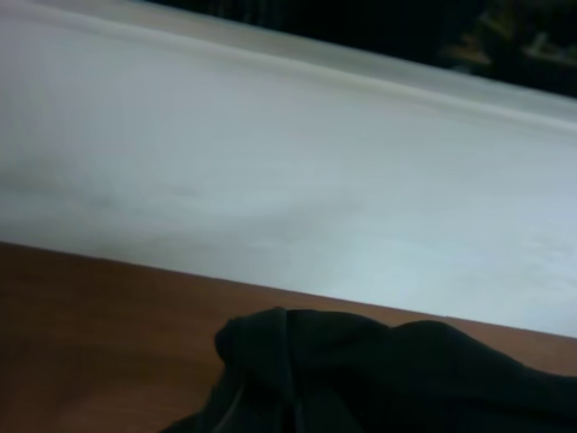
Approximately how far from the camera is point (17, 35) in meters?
0.431

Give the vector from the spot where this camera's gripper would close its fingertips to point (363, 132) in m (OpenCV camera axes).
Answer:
(0.092, -0.137, 0.385)

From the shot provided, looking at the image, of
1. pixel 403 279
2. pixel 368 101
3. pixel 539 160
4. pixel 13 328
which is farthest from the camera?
pixel 403 279

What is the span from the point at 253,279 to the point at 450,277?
0.323 m

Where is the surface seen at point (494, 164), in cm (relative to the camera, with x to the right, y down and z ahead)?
(26.4, -6.7, 49.5)

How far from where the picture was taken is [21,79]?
18.22 inches

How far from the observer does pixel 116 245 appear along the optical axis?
626mm

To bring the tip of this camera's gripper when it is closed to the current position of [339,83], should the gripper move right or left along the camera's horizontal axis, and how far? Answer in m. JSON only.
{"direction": "right", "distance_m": 0.058}

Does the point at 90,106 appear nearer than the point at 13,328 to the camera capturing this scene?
Yes

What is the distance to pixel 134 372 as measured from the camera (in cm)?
51.4

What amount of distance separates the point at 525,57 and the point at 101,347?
0.682 meters

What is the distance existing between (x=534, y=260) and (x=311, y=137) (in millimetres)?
403

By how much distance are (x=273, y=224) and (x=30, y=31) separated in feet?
1.217

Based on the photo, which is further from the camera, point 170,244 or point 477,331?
point 477,331

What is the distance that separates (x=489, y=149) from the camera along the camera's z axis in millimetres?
483

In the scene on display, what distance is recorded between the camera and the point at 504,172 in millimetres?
502

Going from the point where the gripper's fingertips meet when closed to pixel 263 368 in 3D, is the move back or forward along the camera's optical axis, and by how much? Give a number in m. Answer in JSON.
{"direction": "back", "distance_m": 0.020}

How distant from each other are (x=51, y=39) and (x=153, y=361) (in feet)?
1.357

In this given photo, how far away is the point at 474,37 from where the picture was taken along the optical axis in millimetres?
488

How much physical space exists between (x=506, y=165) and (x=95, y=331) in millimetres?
598

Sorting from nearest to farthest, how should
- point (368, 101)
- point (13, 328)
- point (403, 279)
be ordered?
point (368, 101) < point (13, 328) < point (403, 279)

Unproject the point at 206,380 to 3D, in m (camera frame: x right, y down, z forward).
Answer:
(-0.111, 0.221, 0.525)

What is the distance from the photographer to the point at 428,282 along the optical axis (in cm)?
63.8

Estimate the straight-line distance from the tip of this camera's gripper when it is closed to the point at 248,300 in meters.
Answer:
0.558

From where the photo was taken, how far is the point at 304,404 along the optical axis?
0.062 m

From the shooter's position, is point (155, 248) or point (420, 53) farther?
point (155, 248)

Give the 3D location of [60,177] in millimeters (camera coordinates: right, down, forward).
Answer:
(-320, -55, 548)
